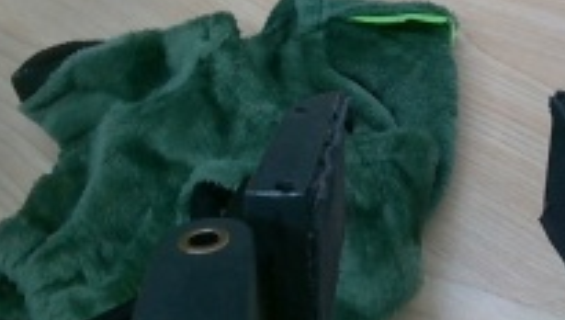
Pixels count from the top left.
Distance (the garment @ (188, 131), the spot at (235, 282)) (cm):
18.1
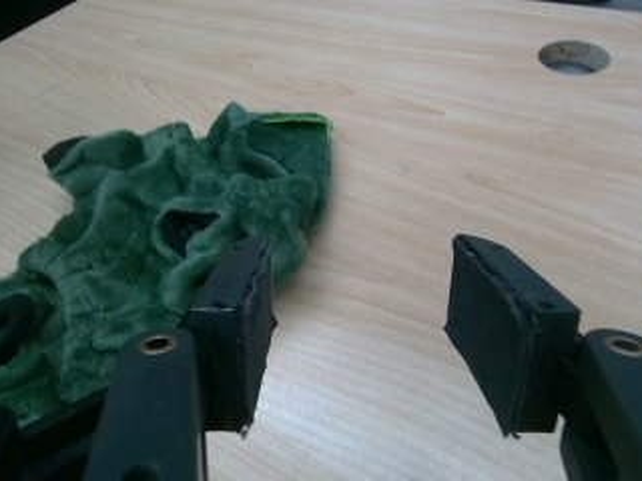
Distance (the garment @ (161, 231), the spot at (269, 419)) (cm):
11.2
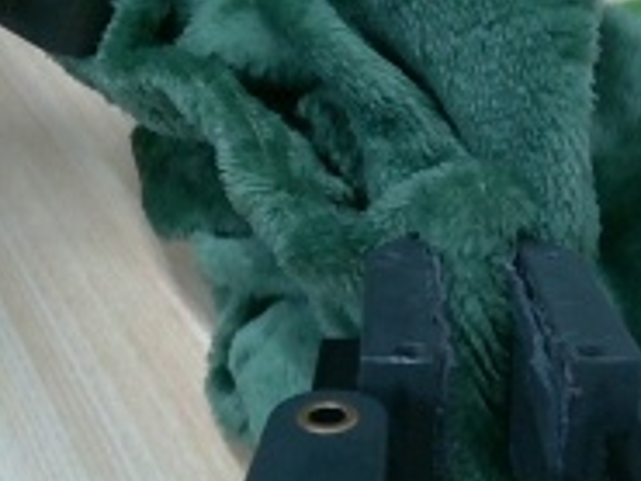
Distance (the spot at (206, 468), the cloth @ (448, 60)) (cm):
10.9
